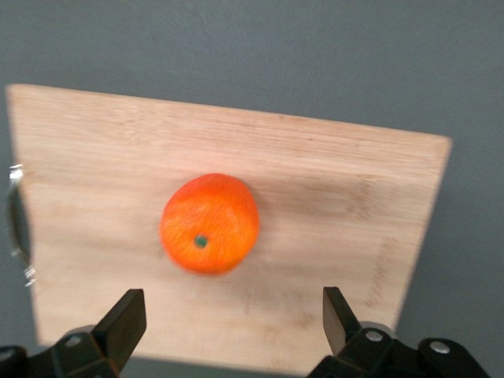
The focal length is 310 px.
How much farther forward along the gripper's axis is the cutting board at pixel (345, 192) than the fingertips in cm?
About 7.8 cm, forward only.
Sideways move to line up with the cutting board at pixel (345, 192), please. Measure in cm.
Roughly 8.1 cm right for the cutting board at pixel (345, 192).
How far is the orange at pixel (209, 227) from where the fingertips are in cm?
approx 5.0 cm
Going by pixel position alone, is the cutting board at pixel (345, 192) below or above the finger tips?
The cutting board at pixel (345, 192) appears above the finger tips in the image.
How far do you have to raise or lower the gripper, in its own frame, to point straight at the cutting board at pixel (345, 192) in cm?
The cutting board at pixel (345, 192) is 5.5 cm up.
